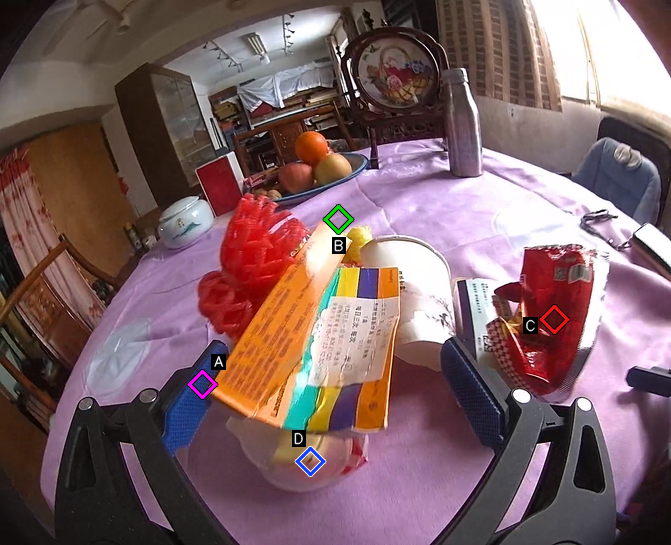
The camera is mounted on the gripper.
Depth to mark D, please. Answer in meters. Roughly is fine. about 0.10 m
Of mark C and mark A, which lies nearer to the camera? mark A
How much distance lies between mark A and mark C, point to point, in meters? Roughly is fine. about 0.20 m
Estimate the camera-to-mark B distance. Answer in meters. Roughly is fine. about 0.40 m
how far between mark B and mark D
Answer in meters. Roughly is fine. about 0.35 m
